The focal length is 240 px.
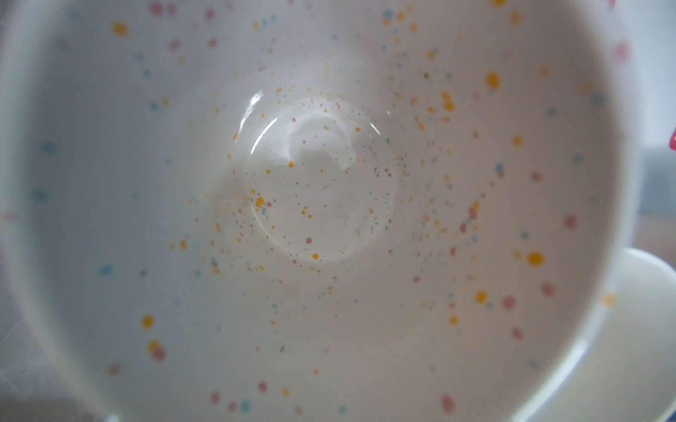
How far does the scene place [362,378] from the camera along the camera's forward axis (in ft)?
0.197

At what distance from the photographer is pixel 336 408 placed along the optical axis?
0.181 feet

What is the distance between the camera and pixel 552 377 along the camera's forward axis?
37 mm

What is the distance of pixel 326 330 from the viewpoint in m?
0.072

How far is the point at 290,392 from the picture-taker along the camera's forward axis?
5.6 centimetres

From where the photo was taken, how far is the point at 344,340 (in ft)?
0.226
